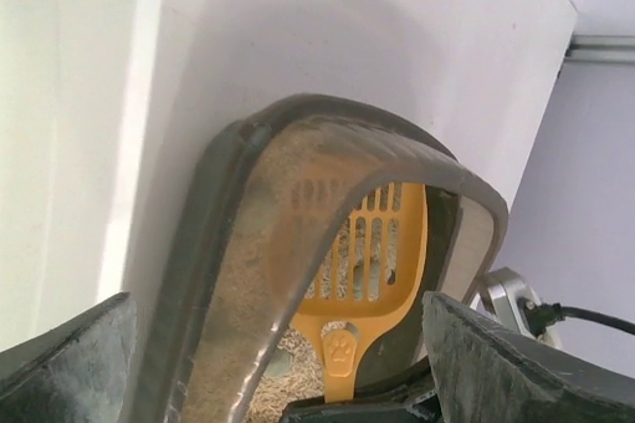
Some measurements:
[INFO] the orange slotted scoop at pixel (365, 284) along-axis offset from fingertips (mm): 106
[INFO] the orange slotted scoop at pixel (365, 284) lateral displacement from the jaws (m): right by 0.057
